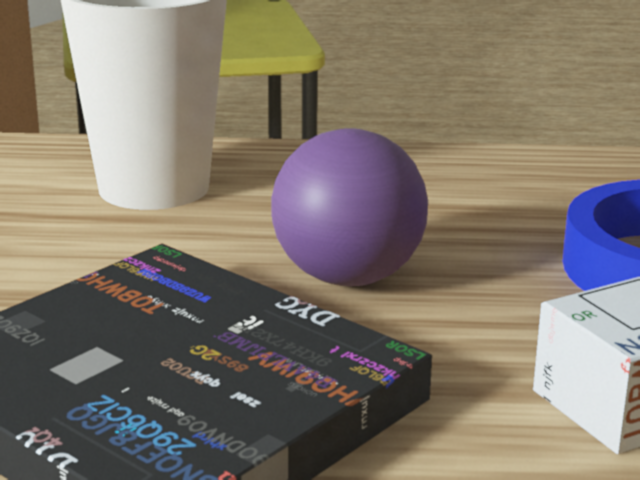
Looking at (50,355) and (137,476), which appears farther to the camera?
(50,355)

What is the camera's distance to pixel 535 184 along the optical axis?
25.19 inches

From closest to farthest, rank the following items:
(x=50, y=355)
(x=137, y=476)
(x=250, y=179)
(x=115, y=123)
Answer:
(x=137, y=476), (x=50, y=355), (x=115, y=123), (x=250, y=179)

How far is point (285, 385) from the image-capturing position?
419 millimetres

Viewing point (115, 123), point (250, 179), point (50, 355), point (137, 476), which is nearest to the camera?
point (137, 476)

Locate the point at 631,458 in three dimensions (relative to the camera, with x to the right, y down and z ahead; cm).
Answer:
(10.5, 7.4, 41.7)

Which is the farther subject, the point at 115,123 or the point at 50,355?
the point at 115,123

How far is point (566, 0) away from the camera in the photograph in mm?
4373

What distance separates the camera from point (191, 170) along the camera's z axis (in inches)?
23.78

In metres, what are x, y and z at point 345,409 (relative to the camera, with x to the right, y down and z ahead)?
(0.008, 0.056, 0.407)

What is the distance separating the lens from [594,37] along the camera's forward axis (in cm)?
393.0

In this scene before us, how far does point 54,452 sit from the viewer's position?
1.251 feet

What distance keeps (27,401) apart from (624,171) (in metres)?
0.371

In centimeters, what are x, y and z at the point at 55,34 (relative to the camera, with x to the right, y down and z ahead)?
(-83.5, -64.9, 390.0)

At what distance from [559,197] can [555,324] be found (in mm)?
200

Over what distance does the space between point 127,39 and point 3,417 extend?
21.9cm

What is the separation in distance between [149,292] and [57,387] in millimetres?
74

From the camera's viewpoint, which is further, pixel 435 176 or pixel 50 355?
pixel 435 176

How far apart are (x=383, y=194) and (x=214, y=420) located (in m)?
0.136

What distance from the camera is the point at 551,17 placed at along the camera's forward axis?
4154 millimetres

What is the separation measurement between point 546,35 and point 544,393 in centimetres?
362.6

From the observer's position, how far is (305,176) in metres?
0.500

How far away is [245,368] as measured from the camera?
16.87 inches
